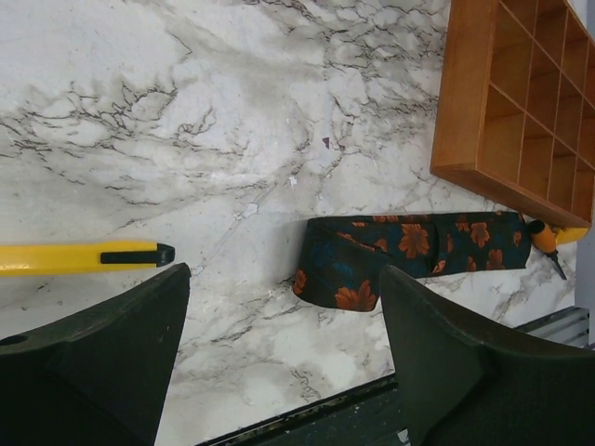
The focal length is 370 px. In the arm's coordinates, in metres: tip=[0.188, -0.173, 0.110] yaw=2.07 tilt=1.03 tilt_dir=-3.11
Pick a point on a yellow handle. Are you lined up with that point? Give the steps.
Yellow handle: pixel (35, 259)
Going straight down, the gripper lands at: (195, 256)
Gap right in the picture ≈ -0.082 m
Gap up in the picture ≈ 0.004 m
Picture right, in the arm's axes = (cos(yaw), sin(yaw)) = (cos(2.07), sin(2.07)) = (-0.479, 0.878)
Picture up, in the arm's axes = (-sin(yaw), cos(yaw)) = (-0.878, -0.479)
Move = gap right · picture right + gap up · picture up = -0.082 · (-0.479, 0.878) + 0.004 · (-0.878, -0.479) = (0.036, -0.074) m
Target = tip + move = (0.188, -0.173) + (0.036, -0.074) = (0.224, -0.247) m
Length of the move = √(0.036² + (-0.074)²) = 0.082 m
Lined up (within 0.02 m)? 0.082 ≥ 0.02, so no
